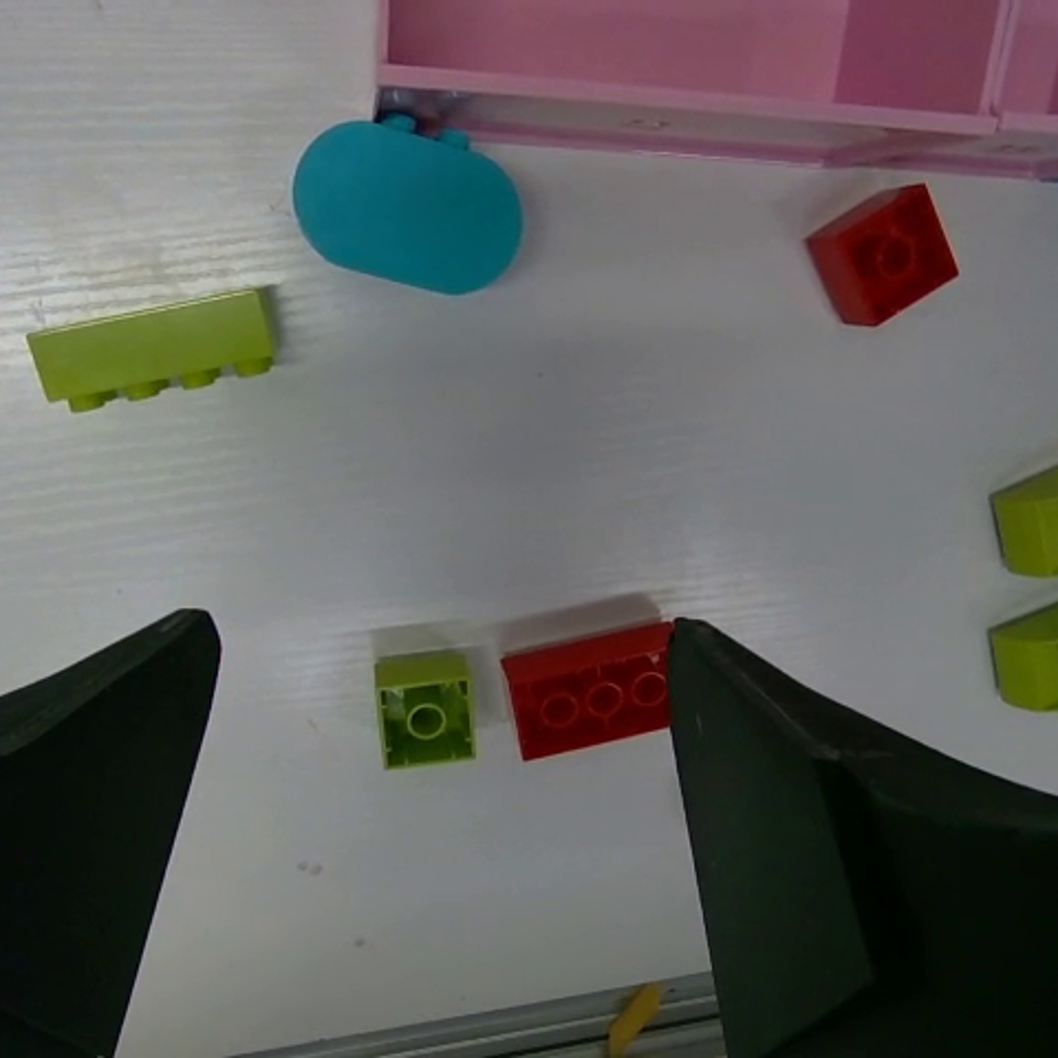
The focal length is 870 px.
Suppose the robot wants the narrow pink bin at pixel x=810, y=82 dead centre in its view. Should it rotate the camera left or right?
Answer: right
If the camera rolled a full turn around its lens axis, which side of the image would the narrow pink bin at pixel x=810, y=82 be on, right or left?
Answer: right
